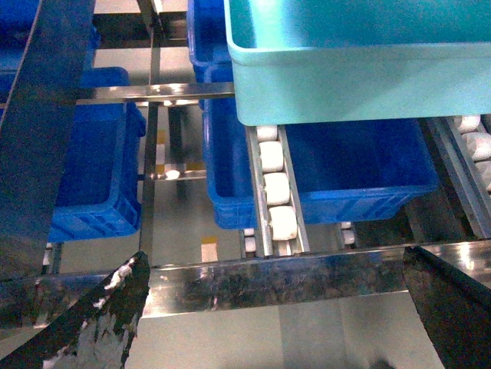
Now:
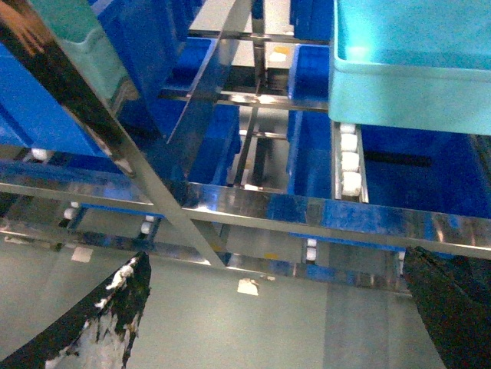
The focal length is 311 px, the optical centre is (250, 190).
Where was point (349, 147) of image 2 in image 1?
[272, 166]
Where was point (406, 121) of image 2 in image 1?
[344, 115]
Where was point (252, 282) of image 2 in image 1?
hidden
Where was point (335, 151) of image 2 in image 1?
[255, 171]
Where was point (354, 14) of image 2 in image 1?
out of view
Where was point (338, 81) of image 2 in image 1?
[242, 76]
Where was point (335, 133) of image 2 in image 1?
[251, 139]
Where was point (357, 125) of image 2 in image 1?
[278, 125]
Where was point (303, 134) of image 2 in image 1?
[218, 102]
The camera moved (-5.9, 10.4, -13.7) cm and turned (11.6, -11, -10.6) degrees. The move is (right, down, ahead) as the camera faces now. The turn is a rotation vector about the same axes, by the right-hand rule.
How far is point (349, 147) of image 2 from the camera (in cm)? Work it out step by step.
In image 1: (272, 166)
Lens distortion: small
Corrected for the turn = (272, 166) rotated by (-11.6, 11, 10.6) degrees = (332, 240)
Shift in y = 240 - 147 = 93 px
Pixels from centre = 240 - 190 = 50 px
Depth = (focal length * move down - pixels from centre * move ahead) / shift = (311 * 10.4 - 50 * (-13.7)) / 93 = (3234.4 - (-685)) / 93 = 3919.4 / 93 = 42.1 cm
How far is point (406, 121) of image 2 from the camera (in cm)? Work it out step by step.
In image 1: (344, 115)
Lens distortion: small
Corrected for the turn = (344, 115) rotated by (-11.6, 11, 10.6) degrees = (418, 201)
Shift in y = 201 - 121 = 80 px
Pixels from centre = 201 - 190 = 11 px
Depth = (focal length * move down - pixels from centre * move ahead) / shift = (311 * 10.4 - 11 * (-13.7)) / 80 = (3234.4 - (-150.7)) / 80 = 3385.1 / 80 = 42.3 cm
